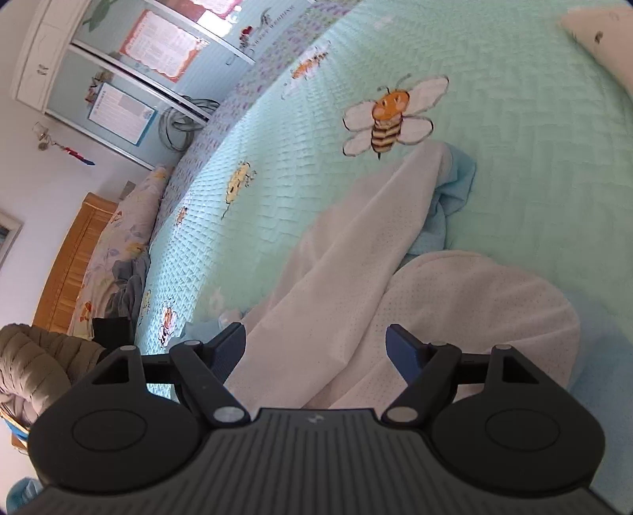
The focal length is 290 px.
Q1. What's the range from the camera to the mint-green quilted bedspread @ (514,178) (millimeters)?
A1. 156 millimeters, roughly.

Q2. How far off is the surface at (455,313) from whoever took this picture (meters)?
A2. Looks like 0.150 meters.

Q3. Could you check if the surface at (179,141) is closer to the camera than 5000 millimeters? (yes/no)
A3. yes

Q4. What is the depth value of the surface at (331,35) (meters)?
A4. Looks like 0.550 meters.

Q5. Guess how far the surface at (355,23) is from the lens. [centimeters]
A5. Roughly 48.0 centimeters.

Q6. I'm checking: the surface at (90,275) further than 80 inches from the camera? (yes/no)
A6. no

